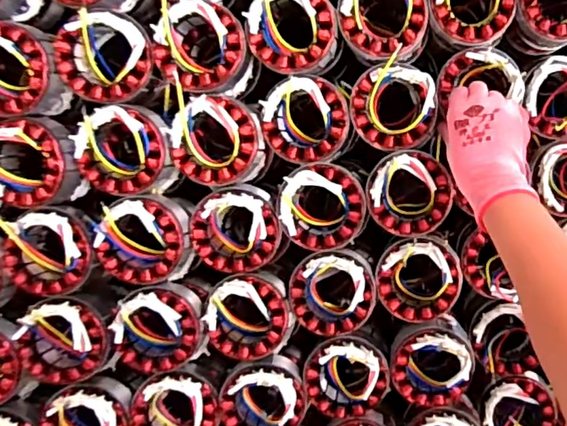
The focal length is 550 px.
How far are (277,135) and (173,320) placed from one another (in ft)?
0.682

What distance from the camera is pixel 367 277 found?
1.797ft

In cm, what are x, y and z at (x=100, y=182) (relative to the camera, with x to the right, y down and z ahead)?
(-16.8, -3.1, 58.3)

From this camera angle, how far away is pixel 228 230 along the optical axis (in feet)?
2.050

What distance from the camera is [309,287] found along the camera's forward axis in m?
0.569

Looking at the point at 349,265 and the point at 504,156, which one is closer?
the point at 504,156

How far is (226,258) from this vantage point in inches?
22.83

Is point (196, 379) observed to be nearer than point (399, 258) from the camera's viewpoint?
No

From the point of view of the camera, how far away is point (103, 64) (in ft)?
1.969

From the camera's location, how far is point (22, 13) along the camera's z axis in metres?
0.587

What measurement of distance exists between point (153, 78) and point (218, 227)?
16.0 cm

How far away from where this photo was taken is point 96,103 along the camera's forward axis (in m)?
0.576

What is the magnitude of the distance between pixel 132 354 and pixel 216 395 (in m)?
0.093

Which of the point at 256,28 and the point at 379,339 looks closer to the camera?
the point at 256,28

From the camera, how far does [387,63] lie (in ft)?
1.682

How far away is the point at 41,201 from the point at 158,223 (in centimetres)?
11.3

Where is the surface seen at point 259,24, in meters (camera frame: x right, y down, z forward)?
(-0.019, -0.182, 0.540)

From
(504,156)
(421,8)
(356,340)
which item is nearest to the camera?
(504,156)

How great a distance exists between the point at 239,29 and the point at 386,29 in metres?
0.169

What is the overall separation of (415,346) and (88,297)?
0.337 metres

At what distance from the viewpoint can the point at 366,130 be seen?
544mm

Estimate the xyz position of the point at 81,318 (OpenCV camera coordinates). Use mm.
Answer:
(-185, 100, 590)

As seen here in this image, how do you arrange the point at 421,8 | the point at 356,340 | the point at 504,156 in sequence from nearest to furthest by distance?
the point at 504,156 < the point at 421,8 < the point at 356,340
